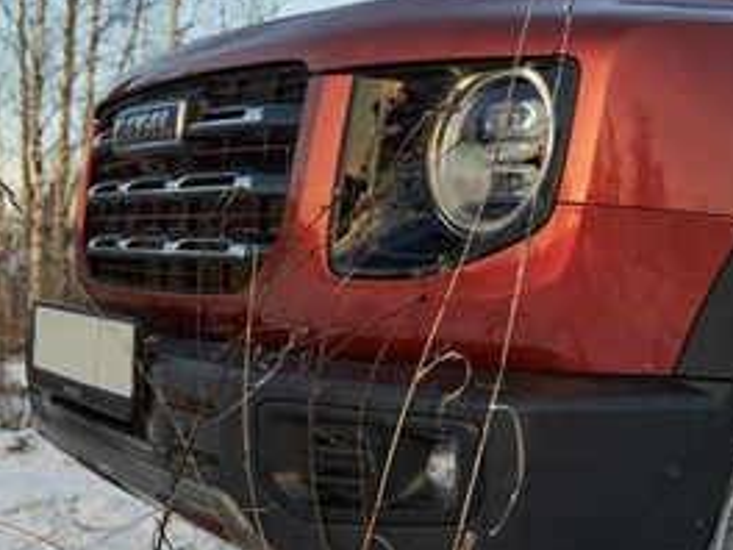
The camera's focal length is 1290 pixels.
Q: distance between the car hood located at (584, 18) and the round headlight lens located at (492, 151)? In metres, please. 0.2
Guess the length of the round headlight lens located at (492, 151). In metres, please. 0.2
